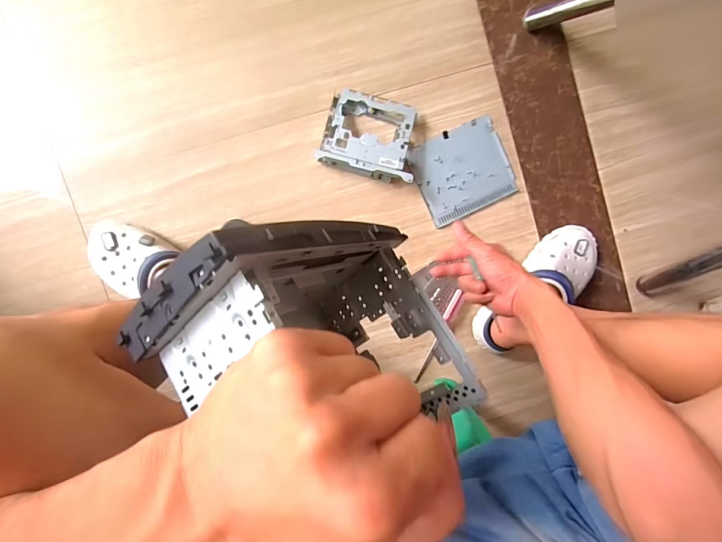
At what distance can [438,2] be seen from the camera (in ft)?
2.14

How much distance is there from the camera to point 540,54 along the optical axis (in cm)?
67.9

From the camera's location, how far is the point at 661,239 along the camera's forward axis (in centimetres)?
76.6

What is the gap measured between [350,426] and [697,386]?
429 mm

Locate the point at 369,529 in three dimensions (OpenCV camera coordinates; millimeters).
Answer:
(2, 72, 98)

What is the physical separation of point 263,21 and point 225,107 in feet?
0.51

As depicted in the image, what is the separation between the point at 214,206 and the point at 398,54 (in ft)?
1.39

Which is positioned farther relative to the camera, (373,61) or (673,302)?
(673,302)

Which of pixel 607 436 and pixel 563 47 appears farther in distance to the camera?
pixel 563 47

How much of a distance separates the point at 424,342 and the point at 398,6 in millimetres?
617

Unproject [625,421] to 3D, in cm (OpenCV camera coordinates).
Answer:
(21.1, 12.1, 29.6)

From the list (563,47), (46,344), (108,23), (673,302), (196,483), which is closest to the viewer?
(196,483)

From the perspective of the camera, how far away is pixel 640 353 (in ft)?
1.39

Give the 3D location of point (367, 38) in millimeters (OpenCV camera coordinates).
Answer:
(9, -406, 646)

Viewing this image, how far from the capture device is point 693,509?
0.24 meters

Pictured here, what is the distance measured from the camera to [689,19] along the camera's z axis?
648 millimetres

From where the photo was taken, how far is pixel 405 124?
2.079 ft

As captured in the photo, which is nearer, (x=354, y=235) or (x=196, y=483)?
(x=196, y=483)

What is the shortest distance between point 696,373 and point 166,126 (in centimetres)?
80.1

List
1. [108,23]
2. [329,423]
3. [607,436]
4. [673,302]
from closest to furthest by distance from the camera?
[329,423], [607,436], [108,23], [673,302]

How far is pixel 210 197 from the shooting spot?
0.64m

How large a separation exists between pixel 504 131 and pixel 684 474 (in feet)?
1.91

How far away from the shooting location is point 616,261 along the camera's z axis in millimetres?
728
